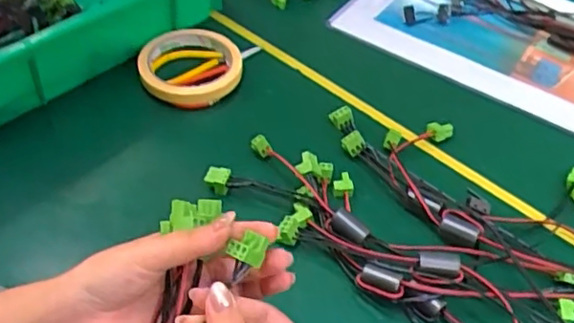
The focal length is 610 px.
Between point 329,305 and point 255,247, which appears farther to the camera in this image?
point 329,305

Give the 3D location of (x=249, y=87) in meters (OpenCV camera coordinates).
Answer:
(-0.037, -0.073, 0.599)

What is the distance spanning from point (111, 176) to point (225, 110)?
4.76 inches

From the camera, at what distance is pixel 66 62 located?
577mm

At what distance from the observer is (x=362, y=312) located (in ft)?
1.392

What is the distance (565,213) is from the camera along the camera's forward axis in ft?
1.694

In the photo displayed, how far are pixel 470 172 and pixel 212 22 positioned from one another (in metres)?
0.312

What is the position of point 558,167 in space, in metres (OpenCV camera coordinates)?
(0.233, 0.005, 0.523)

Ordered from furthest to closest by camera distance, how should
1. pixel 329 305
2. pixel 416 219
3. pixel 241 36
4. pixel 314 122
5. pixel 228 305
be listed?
pixel 241 36 > pixel 314 122 > pixel 416 219 > pixel 329 305 > pixel 228 305

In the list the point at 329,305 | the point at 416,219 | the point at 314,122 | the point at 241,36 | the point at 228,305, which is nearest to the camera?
the point at 228,305

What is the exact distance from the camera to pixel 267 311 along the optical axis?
338 mm

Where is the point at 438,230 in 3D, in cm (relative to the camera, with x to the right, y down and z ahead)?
(11.7, 5.3, 46.8)

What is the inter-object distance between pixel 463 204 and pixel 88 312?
0.963 feet

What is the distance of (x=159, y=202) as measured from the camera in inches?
19.52

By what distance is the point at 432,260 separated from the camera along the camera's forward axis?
43.1cm

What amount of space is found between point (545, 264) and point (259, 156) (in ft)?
0.788

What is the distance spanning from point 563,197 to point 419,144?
0.424 feet

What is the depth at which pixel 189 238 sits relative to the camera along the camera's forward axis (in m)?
0.331

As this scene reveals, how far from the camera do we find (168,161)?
0.525 meters

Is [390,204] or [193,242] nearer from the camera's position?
[193,242]

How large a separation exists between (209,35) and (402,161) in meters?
0.234

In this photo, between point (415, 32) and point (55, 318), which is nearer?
point (55, 318)

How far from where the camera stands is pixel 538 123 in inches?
21.81
